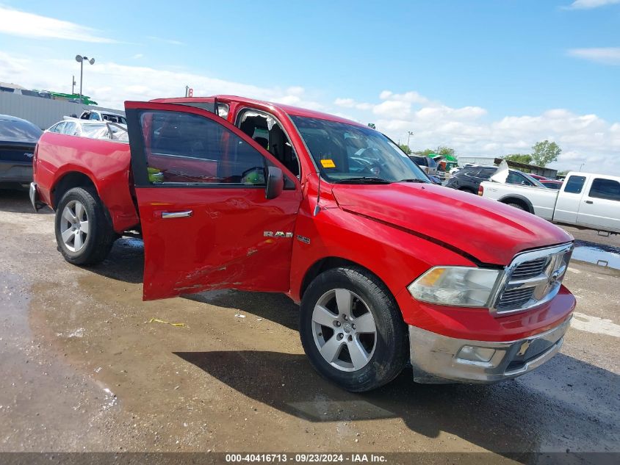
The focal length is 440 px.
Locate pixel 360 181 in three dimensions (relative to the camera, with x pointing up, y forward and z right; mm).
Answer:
(404, 3492, 400)

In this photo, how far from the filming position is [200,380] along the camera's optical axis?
3.13 metres

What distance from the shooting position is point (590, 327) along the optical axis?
5.10 m

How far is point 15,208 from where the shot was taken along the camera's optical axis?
7.84 metres

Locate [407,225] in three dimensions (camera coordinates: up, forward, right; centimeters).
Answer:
(4, 280, 62)

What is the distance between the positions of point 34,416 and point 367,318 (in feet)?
6.93

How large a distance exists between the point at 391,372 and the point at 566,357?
7.72ft

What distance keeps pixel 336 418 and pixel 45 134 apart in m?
5.10

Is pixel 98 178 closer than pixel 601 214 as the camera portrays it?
Yes

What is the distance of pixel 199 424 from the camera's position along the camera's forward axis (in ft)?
8.73

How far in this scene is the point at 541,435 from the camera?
2.92m

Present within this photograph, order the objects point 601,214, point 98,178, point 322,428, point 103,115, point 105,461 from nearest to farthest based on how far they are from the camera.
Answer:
point 105,461 < point 322,428 < point 98,178 < point 601,214 < point 103,115

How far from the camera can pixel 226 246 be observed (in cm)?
335

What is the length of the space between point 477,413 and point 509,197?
408 inches

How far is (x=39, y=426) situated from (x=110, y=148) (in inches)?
117

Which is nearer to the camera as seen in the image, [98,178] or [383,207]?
[383,207]

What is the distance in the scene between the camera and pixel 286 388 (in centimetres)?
311

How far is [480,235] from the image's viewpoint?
2683 mm

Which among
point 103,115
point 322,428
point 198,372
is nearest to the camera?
point 322,428

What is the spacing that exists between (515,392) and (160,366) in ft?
9.00

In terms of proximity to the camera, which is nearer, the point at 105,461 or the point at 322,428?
the point at 105,461

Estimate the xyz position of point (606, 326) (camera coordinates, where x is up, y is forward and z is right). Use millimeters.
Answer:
(-1106, 5171, 3489)

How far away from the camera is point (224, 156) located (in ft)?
11.2
